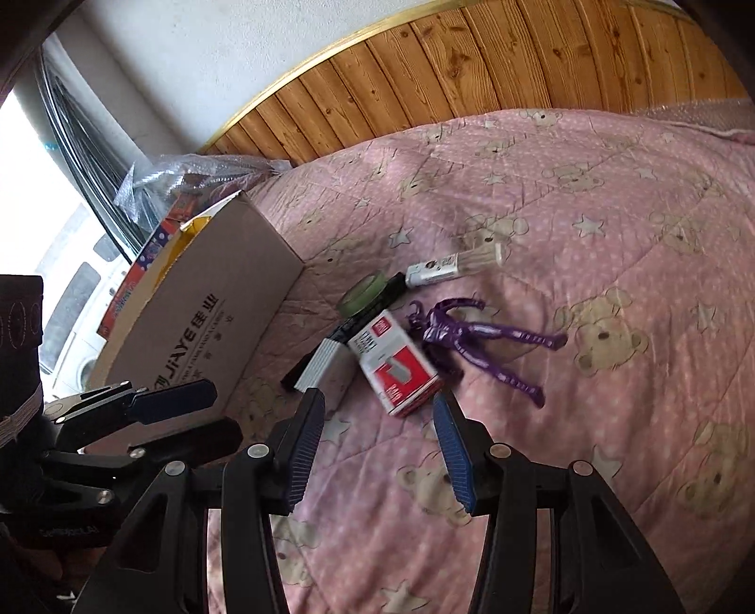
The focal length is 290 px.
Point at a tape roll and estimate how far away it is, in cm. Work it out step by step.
Pixel: (368, 288)
Edges: (339, 313), (384, 275)
Apparent size = √((384 − 339)² + (313 − 275)²) = 59 px
Actual size ≈ 4.7 cm
Distance from the camera = focal length × actual size / apparent size = 290 × 4.7 / 59 = 23.1 cm
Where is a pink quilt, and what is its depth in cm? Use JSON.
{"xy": [607, 260], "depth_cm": 15.4}
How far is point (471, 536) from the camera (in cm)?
10.9
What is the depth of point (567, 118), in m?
0.266
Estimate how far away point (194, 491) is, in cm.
6.0
